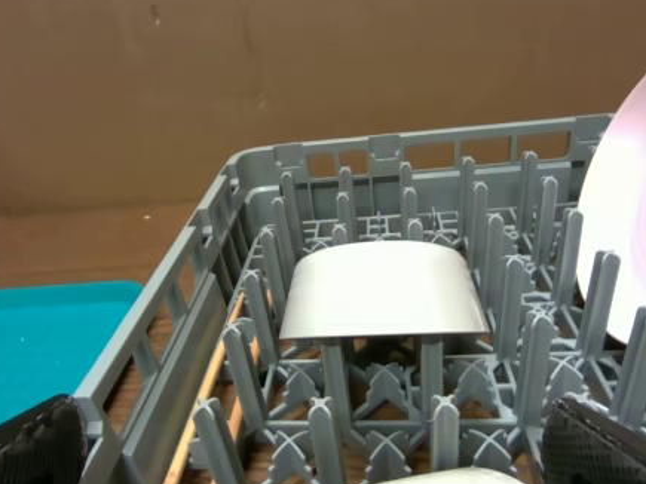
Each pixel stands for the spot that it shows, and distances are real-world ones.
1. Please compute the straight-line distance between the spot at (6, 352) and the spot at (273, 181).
29 centimetres
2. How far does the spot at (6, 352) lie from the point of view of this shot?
41 centimetres
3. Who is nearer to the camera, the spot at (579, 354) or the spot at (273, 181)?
The spot at (579, 354)
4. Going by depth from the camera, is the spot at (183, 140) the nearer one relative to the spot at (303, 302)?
Nope
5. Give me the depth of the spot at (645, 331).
23 centimetres
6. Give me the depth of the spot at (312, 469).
26 centimetres
